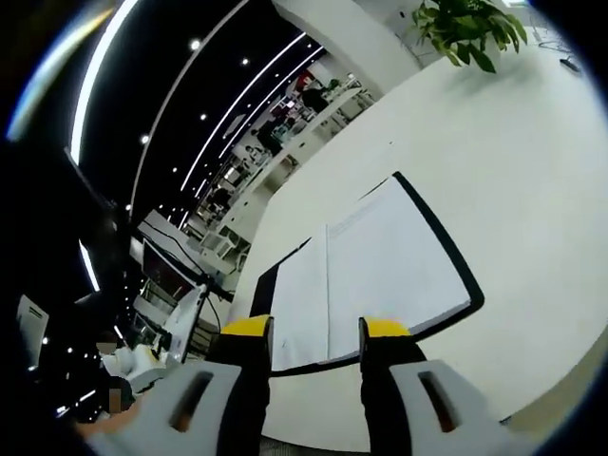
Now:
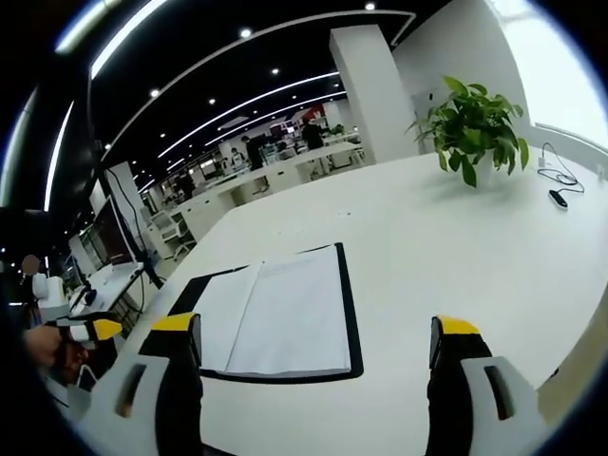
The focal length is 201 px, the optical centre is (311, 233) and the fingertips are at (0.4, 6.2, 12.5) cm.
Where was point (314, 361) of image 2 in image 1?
[427, 308]
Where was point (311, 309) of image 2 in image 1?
[399, 248]
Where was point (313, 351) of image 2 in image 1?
[422, 294]
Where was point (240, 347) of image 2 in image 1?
[337, 325]
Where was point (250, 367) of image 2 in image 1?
[355, 344]
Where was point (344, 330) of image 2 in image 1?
[446, 256]
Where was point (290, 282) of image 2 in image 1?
[364, 231]
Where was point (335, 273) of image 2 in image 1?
[408, 201]
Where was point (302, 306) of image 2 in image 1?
[388, 249]
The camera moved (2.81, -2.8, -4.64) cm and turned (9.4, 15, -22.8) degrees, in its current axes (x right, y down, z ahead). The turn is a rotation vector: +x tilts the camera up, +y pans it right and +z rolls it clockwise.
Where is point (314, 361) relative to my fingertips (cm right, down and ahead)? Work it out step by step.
Same point in image 1: (427, 308)
Lens distortion: too large to triangulate
Depth by eye ≈ 22.2 cm
Right of the camera ≈ 0.4 cm
Down from the camera ≈ 16.7 cm
From the fingertips = (right, down, depth) − fingertips = (0.4, 16.7, 22.2) − (0.4, 6.2, 12.5) = (0.0, 10.5, 9.7) cm
Between the fingers? no
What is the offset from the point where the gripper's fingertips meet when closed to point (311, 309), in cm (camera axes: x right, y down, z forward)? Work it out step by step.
Same point in image 1: (399, 248)
Lens distortion: too large to triangulate
Depth by eye ≈ 31.1 cm
Right of the camera ≈ -0.1 cm
Down from the camera ≈ 12.4 cm
From the fingertips = (right, down, depth) − fingertips = (-0.1, 12.4, 31.1) − (0.4, 6.2, 12.5) = (-0.5, 6.2, 18.6) cm
Between the fingers? no
